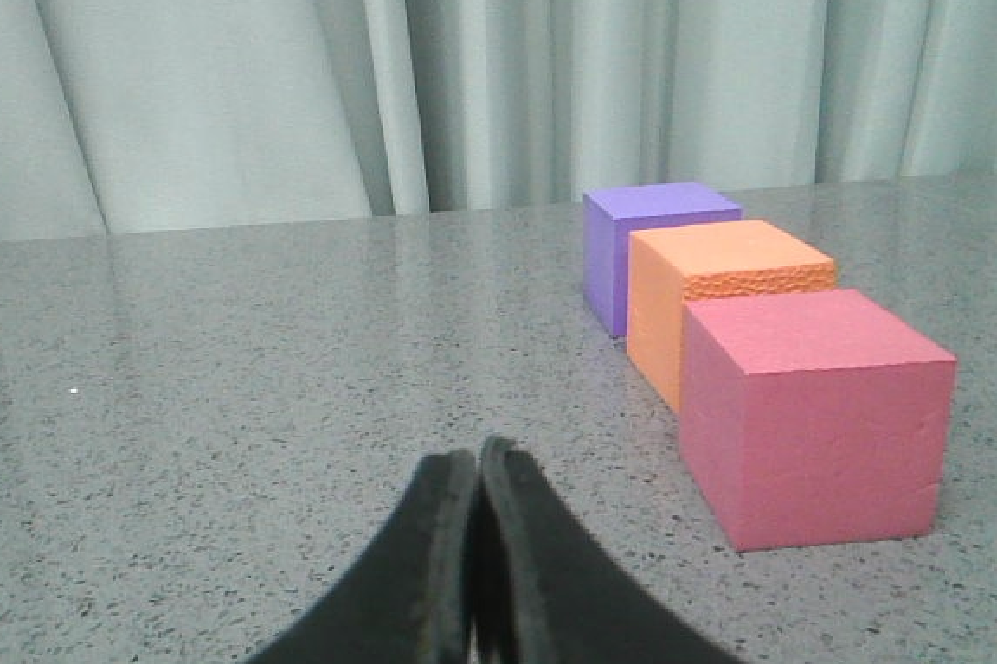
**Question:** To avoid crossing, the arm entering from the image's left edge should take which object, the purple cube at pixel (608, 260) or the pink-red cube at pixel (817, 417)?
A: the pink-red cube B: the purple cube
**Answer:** B

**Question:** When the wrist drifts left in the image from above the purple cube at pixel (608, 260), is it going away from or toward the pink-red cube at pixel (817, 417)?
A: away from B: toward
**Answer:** A

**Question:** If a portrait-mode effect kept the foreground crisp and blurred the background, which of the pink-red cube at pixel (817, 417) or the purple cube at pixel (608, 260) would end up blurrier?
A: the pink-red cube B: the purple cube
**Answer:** B

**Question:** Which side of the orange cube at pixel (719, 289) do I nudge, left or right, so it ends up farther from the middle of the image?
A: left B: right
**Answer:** A

